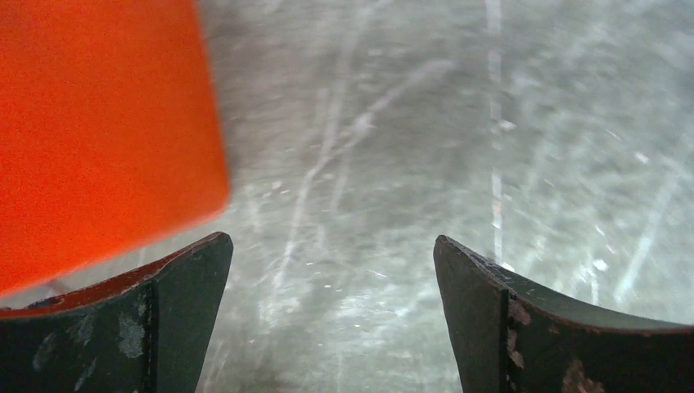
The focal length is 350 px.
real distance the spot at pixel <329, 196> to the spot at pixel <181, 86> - 14.7 cm
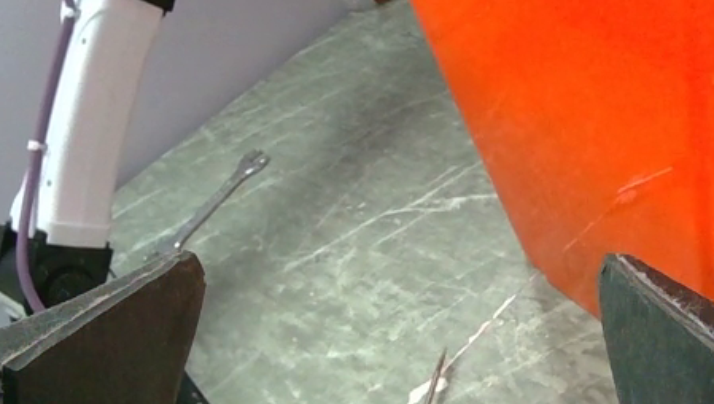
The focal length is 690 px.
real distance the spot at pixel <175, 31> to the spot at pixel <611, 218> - 63.5 cm
